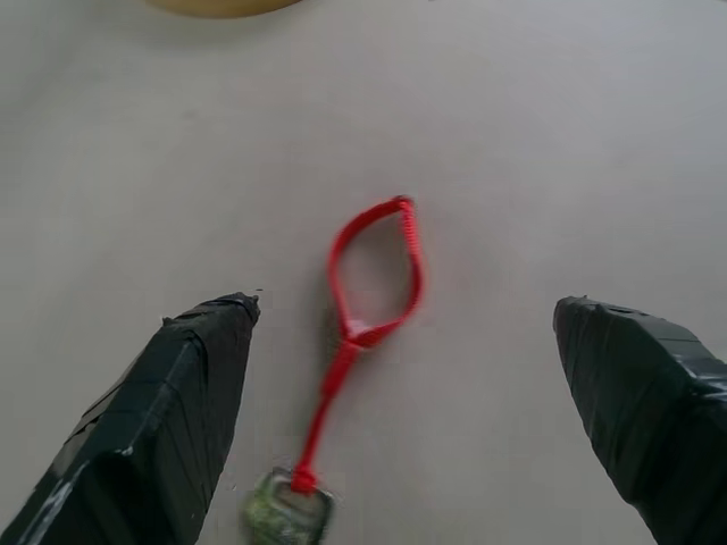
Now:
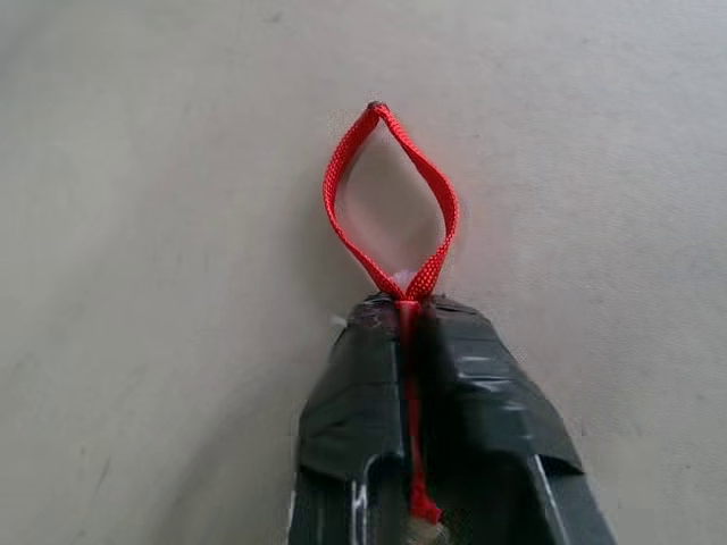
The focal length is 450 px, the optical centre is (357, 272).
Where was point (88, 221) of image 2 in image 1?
[49, 282]
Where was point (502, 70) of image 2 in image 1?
[362, 149]
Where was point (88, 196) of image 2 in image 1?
[48, 262]
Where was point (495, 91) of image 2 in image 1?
[357, 165]
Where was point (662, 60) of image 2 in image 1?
[478, 137]
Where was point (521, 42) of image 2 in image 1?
[377, 126]
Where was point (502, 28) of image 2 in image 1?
[363, 115]
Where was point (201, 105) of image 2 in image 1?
[135, 185]
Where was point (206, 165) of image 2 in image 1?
[139, 233]
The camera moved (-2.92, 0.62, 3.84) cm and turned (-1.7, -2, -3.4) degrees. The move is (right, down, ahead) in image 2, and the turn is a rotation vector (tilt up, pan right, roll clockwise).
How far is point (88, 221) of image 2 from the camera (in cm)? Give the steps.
Match in image 1: (49, 282)
Lens distortion: small
Without the rotation = (49, 282) rotated by (1.7, 2, 3.4) degrees = (72, 251)
Disparity in y = 251 − 221 = 30 px
Pixels from centre = 251 − 272 = -21 px
Depth = (focal length × move down − pixels from centre × move ahead) / disparity = (450 × 0.62 − (-21) × 3.84) / 30 = (279 − (-80.64)) / 30 = 359.64 / 30 = 12.0 cm
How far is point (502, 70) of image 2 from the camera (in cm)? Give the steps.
Match in image 1: (362, 149)
Lens distortion: small
Without the rotation = (362, 149) rotated by (1.7, 2, 3.4) degrees = (386, 135)
Disparity in x = 386 − 502 = -116 px
Pixels from centre = 386 − 357 = 29 px
Depth = (focal length × move right − pixels from centre × move ahead) / disparity = (450 × (-2.92) − 29 × 3.84) / (-116) = (-1314 − 111.36) / (-116) = -1425.36 / (-116) = 12.3 cm
